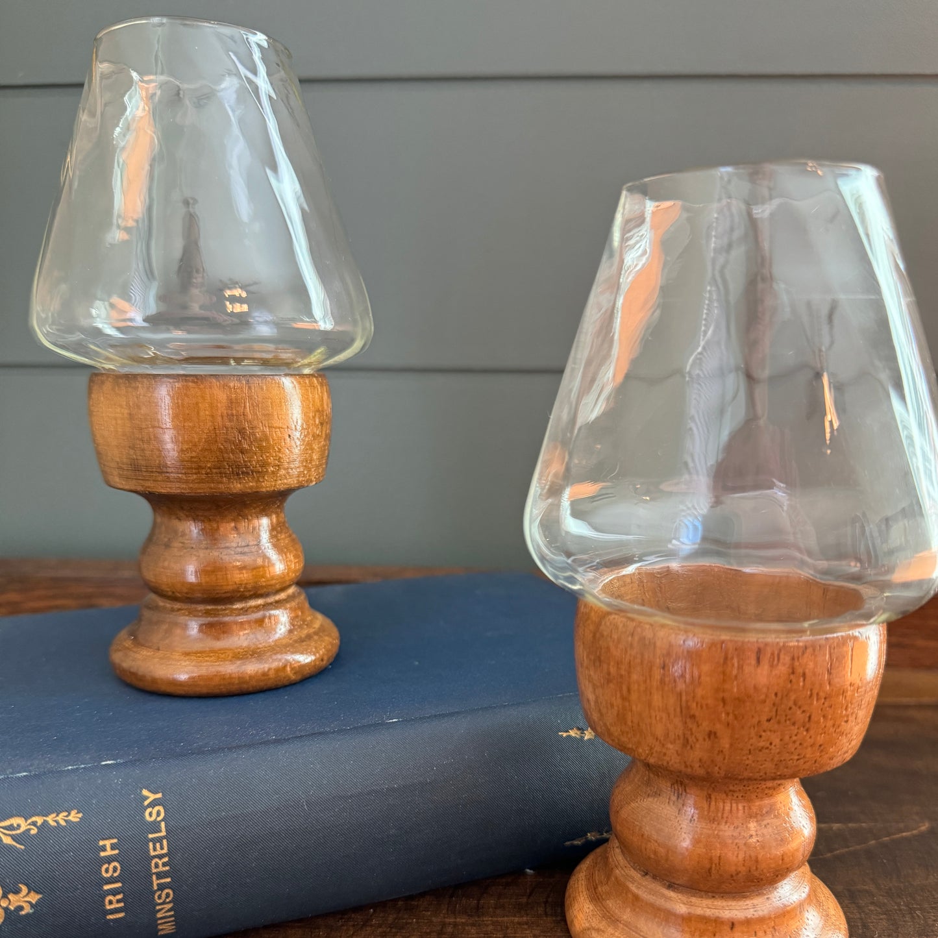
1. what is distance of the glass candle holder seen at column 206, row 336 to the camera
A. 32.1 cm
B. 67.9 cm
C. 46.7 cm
A. 32.1 cm
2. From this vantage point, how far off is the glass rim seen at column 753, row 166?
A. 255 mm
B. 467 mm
A. 255 mm
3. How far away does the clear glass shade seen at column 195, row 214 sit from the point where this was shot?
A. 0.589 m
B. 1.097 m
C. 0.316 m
C. 0.316 m
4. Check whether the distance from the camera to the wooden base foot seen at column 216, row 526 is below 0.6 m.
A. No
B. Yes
B. Yes
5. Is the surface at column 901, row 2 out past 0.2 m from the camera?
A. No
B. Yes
B. Yes
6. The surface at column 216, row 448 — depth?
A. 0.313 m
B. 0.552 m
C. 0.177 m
A. 0.313 m
